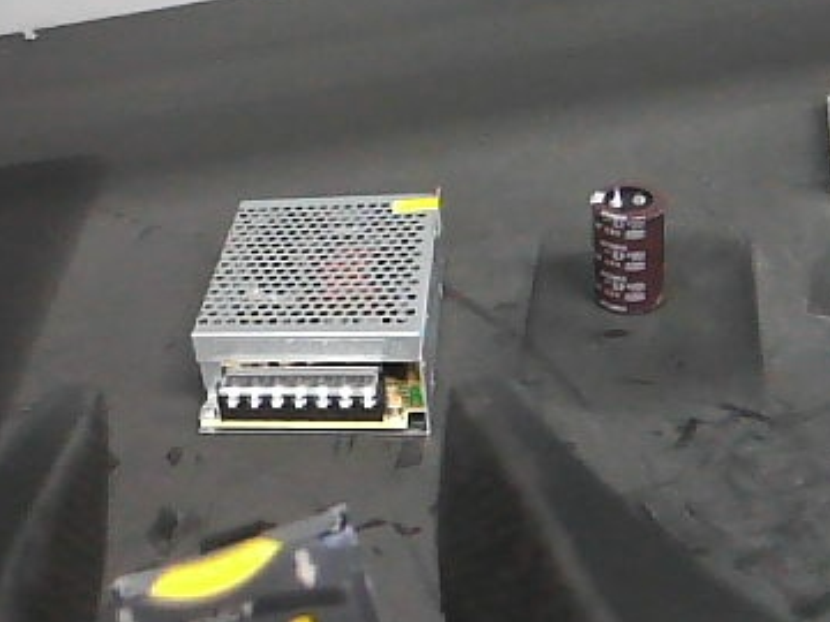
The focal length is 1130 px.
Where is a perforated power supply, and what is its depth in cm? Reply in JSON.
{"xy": [317, 323], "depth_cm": 46.5}
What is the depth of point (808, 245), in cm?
52.6
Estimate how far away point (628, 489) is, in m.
0.415
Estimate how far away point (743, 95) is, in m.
0.657
